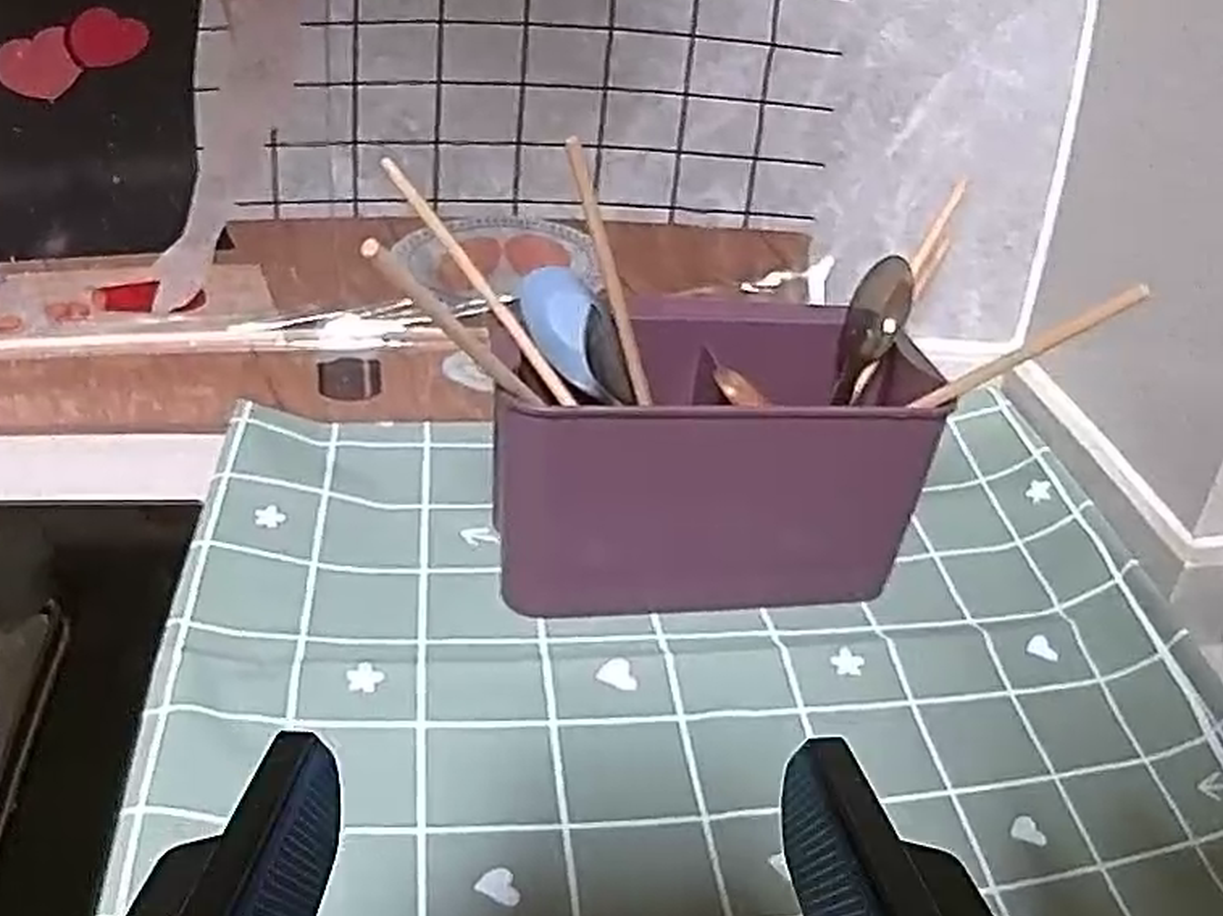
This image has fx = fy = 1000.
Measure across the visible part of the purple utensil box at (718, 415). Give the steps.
Physical span ≈ 13.9 cm
Endpoints: (713, 297), (727, 608)
Apparent span = √((727 - 713)² + (608 - 297)²) = 311 px
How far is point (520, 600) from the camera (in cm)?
42.0
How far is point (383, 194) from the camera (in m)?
0.478
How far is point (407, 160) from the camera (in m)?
0.470
